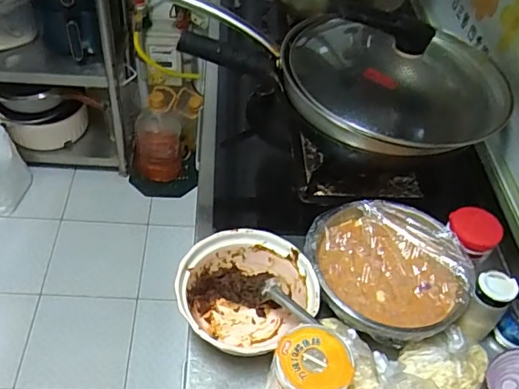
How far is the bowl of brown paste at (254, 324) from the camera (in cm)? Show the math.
Edge pixels: (174, 291), (320, 291)
Physical size: about 19.7 cm
Size in pixels = 320 - 174 = 146 px
Focal length: about 500 px
Depth = focal length * physical size / size in pixels = 500 * 19.7 / 146 = 67.5 cm
